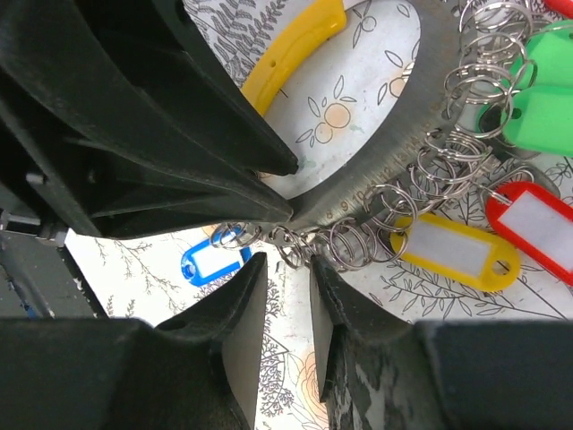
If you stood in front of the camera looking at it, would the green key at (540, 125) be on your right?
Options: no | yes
no
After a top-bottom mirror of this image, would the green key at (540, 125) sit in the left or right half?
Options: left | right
right
